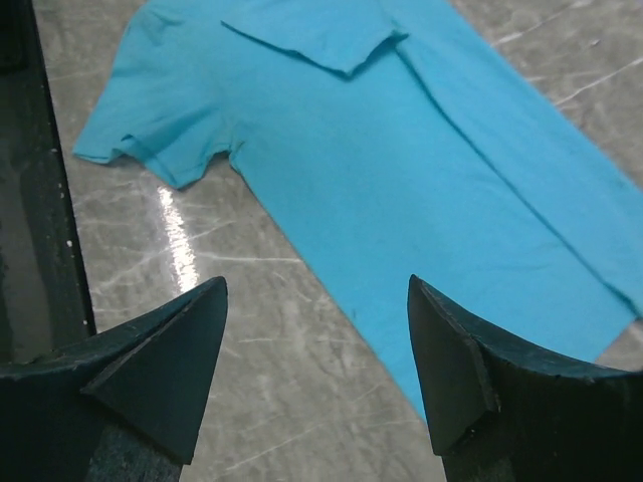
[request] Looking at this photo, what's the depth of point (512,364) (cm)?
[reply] Roughly 6.9 centimeters from the viewpoint.
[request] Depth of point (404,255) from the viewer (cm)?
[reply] Roughly 38.9 centimeters.
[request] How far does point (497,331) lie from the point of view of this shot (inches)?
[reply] Looks like 3.7 inches.
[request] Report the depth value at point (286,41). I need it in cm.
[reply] 44.5 centimeters.
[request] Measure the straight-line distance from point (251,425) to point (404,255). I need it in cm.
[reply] About 20.9 centimeters, straight-line.
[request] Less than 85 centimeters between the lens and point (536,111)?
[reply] yes
